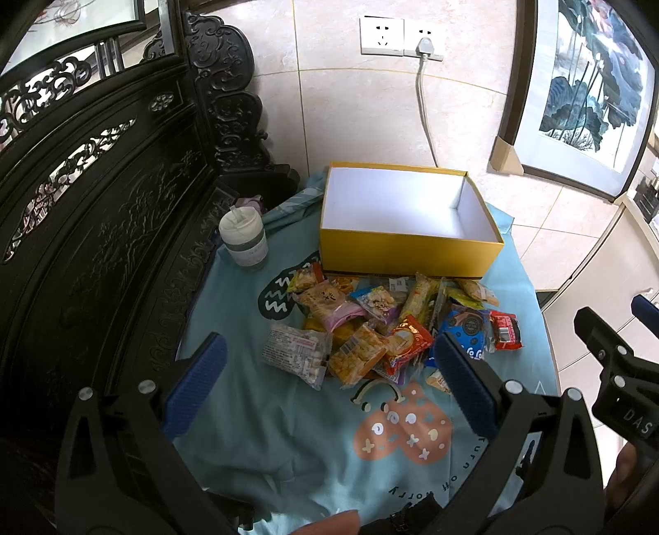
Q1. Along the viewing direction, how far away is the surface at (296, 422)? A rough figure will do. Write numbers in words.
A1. Thirty-one centimetres.

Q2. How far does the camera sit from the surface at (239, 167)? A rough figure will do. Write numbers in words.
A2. Fifty-three centimetres.

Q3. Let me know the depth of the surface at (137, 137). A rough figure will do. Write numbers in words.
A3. Twenty-eight centimetres.

